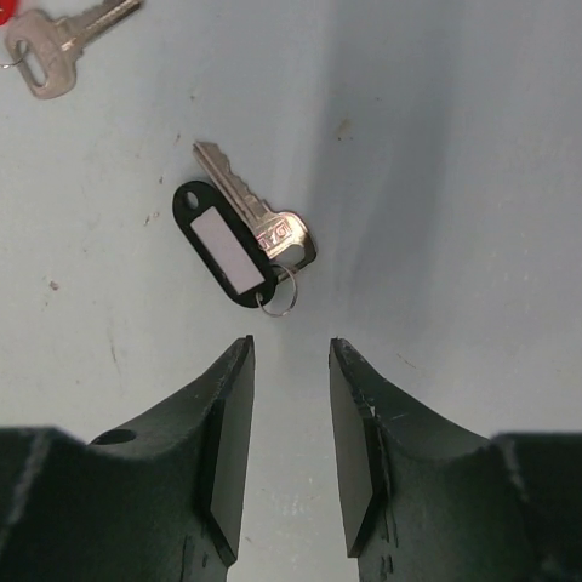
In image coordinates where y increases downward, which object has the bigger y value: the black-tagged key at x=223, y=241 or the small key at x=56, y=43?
the black-tagged key
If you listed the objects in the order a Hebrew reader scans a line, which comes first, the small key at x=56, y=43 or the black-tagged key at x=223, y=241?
the black-tagged key
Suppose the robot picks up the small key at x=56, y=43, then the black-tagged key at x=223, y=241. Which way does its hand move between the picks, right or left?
right
